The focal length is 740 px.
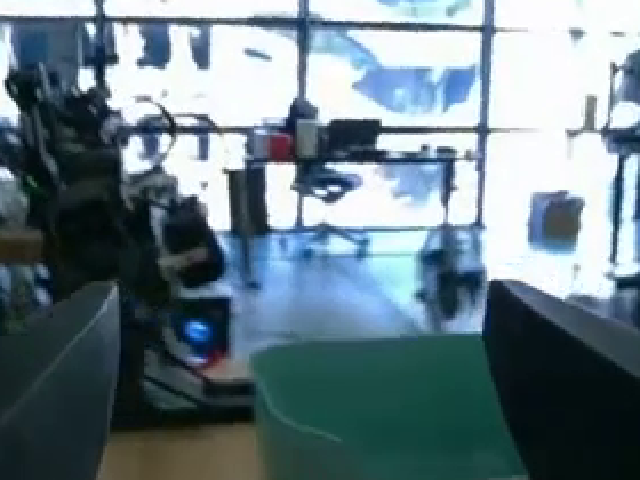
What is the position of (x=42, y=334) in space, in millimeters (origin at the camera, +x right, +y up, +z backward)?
(-32, -11, -83)

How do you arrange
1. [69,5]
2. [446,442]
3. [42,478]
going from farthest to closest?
1. [69,5]
2. [446,442]
3. [42,478]

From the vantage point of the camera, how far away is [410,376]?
719 mm

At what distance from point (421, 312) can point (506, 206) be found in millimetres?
1211

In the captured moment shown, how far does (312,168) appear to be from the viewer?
4595 mm

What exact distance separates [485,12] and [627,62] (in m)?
0.93

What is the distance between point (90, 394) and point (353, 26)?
467.4 cm

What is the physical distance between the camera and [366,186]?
4702 mm

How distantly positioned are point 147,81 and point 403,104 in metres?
1.59

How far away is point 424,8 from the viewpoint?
15.200 ft

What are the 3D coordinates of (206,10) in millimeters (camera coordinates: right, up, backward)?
(-683, 1381, -4355)

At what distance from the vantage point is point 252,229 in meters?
4.62

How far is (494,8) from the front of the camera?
4.67 meters

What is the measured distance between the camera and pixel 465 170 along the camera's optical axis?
4798mm

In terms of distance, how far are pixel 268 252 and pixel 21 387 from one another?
15.465ft

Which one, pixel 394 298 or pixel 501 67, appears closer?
pixel 394 298

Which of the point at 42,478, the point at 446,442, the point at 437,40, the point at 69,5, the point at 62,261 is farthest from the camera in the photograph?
the point at 437,40

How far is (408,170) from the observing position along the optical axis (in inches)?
186.25

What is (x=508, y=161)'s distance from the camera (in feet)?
15.76

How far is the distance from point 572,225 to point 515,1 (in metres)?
1.44

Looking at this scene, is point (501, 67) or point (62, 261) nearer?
point (62, 261)

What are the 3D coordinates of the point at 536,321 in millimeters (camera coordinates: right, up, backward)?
(27, -10, -97)

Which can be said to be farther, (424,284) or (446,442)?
(424,284)
